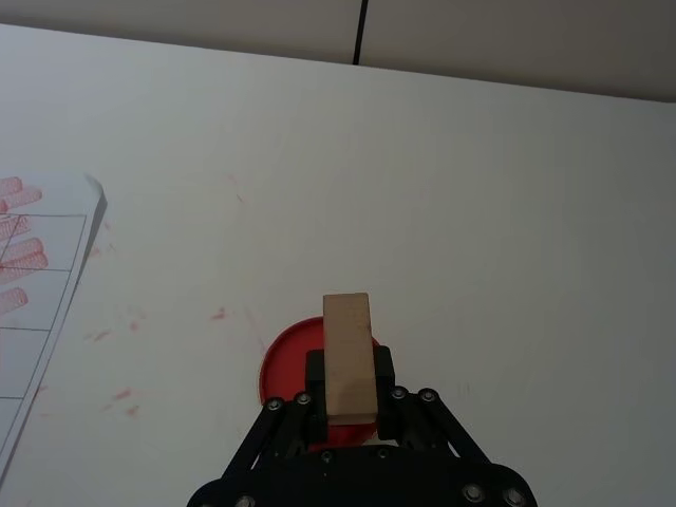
estimated depth of the point at <495, 31>: 32.8 cm
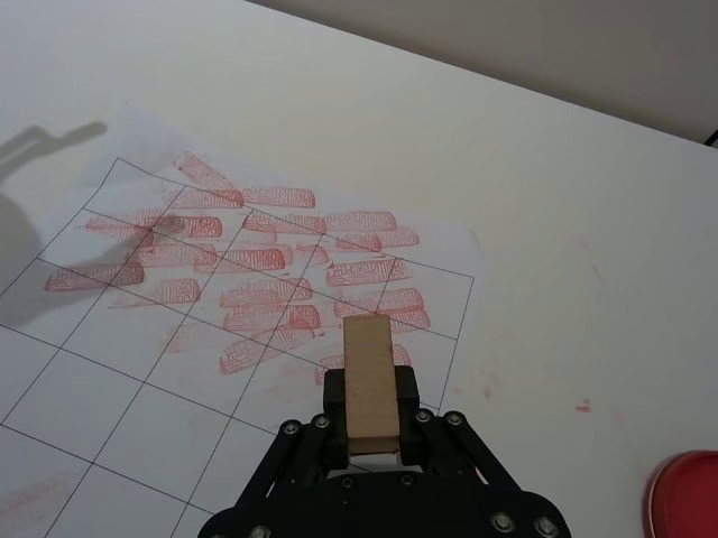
estimated depth of the stamp seen at <370, 381>: 15.4 cm
